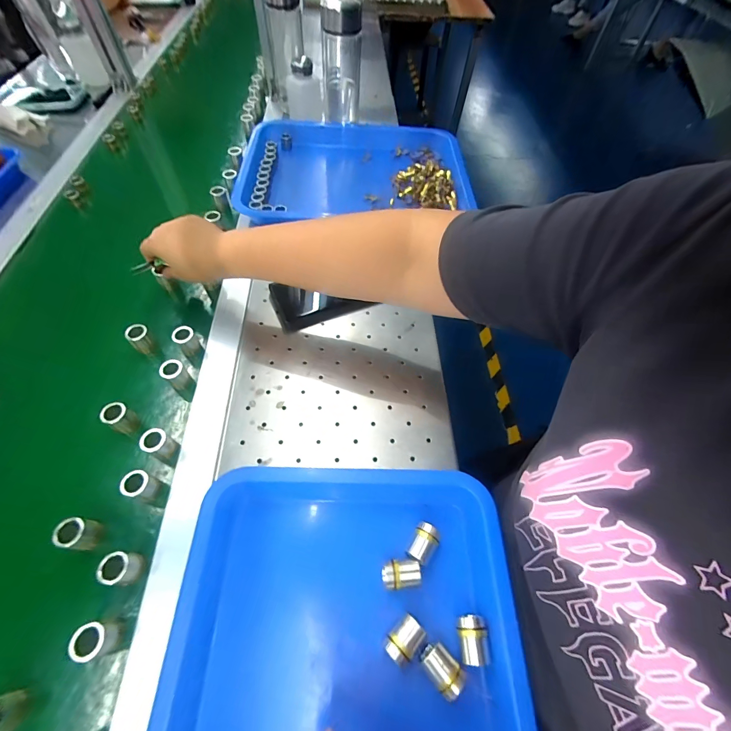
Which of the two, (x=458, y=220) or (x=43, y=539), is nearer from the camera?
(x=458, y=220)

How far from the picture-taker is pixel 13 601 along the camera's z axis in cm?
32.2

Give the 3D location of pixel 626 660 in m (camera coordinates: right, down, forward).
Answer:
(0.140, 0.159, 0.188)

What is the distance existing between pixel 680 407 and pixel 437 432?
22.9 cm

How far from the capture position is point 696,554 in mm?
173

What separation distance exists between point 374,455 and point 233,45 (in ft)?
4.708

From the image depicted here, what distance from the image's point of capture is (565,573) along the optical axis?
220 mm

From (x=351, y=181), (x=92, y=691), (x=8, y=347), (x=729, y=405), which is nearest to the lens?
(x=729, y=405)

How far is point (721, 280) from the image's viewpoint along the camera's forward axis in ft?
0.513

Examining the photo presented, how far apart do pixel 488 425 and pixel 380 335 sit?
170 mm

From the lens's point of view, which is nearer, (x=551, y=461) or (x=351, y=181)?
(x=551, y=461)

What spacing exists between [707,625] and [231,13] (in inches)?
69.66

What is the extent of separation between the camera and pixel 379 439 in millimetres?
375

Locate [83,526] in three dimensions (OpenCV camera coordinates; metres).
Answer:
(-0.243, 0.139, 0.302)

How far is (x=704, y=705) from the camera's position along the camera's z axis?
16.1 centimetres

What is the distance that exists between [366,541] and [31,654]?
29.3 centimetres

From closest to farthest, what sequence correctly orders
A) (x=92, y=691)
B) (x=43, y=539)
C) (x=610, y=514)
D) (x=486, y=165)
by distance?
(x=610, y=514), (x=92, y=691), (x=43, y=539), (x=486, y=165)

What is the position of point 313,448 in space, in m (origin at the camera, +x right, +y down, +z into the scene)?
(-0.055, 0.087, 0.366)

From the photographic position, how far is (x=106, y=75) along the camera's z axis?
78.5cm

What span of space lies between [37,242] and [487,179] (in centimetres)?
213.7

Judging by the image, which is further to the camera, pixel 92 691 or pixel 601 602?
pixel 92 691

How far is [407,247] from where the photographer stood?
30.7 centimetres

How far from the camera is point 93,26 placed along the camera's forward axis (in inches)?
27.48
